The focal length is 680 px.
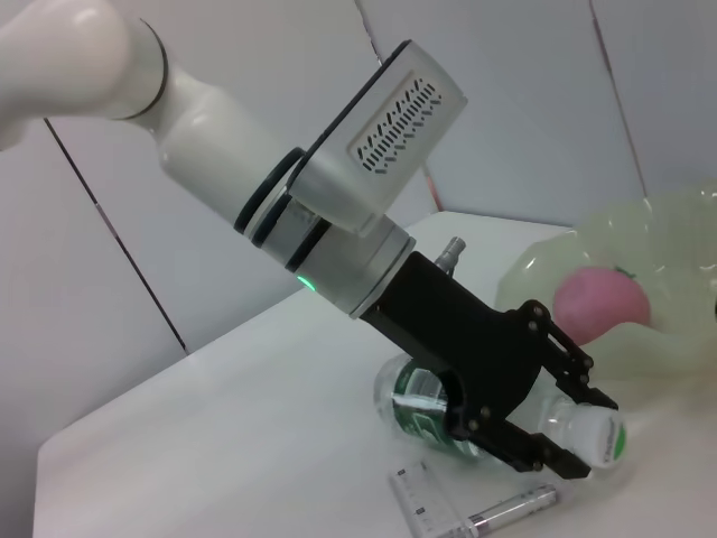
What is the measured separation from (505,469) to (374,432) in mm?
129

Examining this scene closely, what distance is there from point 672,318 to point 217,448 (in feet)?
1.288

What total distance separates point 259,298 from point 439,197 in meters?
0.292

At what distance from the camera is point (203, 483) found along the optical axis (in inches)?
22.32

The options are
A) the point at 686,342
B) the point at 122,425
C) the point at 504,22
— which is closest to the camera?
the point at 686,342

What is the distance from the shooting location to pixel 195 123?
1.124ft

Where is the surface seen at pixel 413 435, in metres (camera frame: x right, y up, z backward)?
(0.033, -0.114, -0.471)

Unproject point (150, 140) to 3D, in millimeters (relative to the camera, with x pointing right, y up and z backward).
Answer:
(-260, 157, -824)

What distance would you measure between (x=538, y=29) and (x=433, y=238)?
1.063ft

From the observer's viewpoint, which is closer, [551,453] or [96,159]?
[551,453]

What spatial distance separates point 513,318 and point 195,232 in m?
0.587

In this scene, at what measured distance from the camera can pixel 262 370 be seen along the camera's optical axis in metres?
0.723

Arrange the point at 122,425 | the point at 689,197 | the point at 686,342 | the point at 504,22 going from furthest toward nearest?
the point at 122,425 > the point at 504,22 > the point at 689,197 > the point at 686,342

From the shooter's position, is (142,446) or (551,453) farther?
(142,446)

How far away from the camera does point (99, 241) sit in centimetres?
82.2

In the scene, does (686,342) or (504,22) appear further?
(504,22)

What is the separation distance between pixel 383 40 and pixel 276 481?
0.585 meters

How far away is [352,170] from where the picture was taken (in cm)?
29.6

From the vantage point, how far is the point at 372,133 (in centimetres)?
30.2

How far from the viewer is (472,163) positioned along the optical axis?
84.2 centimetres

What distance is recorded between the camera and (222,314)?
0.900 meters

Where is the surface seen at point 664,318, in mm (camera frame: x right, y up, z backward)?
(219, -36, -502)

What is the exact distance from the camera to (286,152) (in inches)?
13.88
